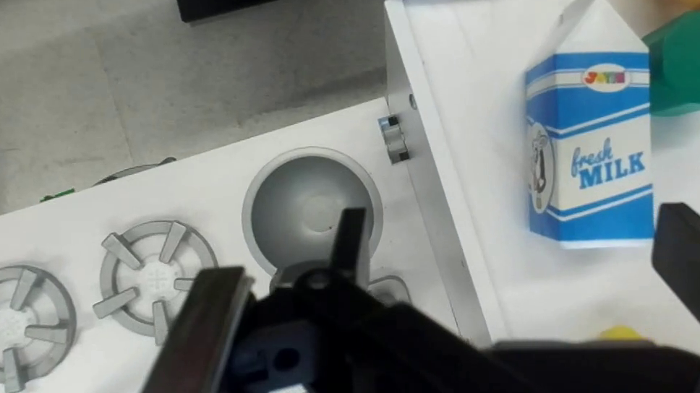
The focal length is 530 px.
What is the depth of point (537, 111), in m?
0.23
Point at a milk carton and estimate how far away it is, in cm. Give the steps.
Position in the image: (588, 95)
Endpoints: (527, 118), (648, 114)
Size in the image = sqrt((648 - 527)^2 + (118 - 114)^2) = 121 px
Real size: about 4.9 cm
Depth = focal length * real size / size in the image = 530 * 4.9 / 121 = 21.5 cm
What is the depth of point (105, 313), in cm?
60.4
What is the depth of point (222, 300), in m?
0.10
